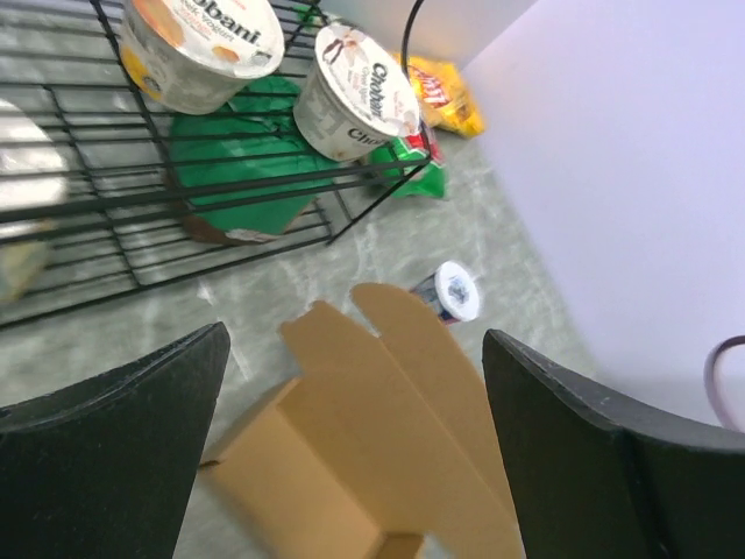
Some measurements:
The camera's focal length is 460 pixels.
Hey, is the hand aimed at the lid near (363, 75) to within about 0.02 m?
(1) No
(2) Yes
(1) No
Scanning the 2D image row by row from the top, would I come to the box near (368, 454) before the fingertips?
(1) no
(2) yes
(1) no
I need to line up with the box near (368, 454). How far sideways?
right 0.003 m
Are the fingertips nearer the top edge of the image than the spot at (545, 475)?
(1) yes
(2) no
(1) yes
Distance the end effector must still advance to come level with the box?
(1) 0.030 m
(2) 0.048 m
(2) 0.048 m
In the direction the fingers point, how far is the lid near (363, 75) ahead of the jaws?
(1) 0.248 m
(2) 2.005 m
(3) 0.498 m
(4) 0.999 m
(1) 0.248 m
